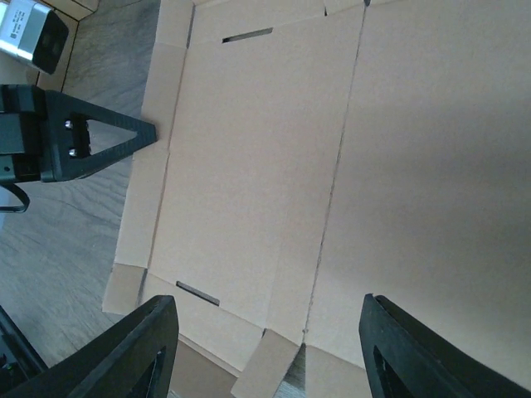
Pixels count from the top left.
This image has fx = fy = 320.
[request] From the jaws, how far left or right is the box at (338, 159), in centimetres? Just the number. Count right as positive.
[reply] 3.9
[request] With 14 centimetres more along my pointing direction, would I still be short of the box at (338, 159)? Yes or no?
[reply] no
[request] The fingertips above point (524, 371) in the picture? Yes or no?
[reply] yes
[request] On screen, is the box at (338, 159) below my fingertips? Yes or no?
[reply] no
